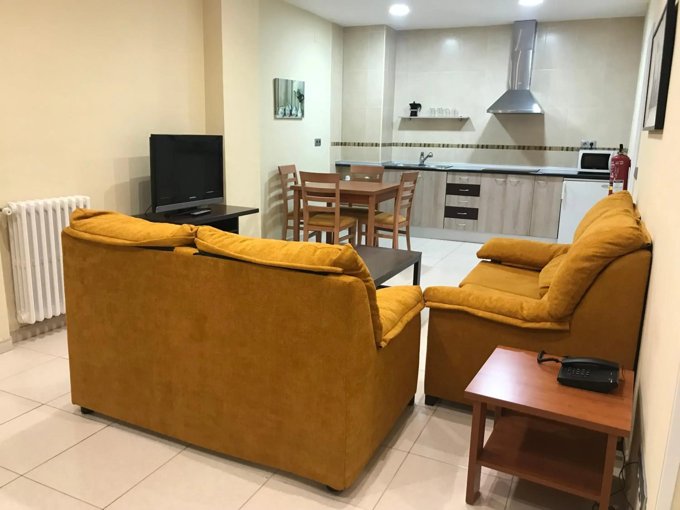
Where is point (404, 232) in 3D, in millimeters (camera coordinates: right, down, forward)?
(726, -248, 6113)

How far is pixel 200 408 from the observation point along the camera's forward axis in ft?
7.00

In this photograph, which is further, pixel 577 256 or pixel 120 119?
pixel 120 119

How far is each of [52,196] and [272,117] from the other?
8.89 feet

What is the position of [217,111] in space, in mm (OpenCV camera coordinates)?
(-1043, -1225, 4656)

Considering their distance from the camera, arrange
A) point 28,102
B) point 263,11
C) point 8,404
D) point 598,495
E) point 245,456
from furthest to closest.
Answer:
point 263,11
point 28,102
point 8,404
point 245,456
point 598,495

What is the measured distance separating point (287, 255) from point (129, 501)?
40.8 inches

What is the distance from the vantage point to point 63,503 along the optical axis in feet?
6.24

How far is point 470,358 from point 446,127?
5.05 metres

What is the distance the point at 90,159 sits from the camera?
3701 mm

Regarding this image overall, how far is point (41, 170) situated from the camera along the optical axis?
3363 millimetres

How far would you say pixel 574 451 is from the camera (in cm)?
195

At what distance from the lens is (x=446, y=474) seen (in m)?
2.11

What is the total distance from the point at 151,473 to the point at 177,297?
0.68 m

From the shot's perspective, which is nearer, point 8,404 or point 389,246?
point 8,404

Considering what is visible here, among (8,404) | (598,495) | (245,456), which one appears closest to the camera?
(598,495)

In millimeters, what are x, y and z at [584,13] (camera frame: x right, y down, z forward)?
(2604, -2573, 5793)

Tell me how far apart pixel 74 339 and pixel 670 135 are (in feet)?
8.41

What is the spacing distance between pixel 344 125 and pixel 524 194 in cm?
245

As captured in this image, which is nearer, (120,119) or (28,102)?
(28,102)

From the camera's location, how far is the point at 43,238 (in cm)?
328

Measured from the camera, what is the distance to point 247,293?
75.5 inches

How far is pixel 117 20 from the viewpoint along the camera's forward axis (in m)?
3.80
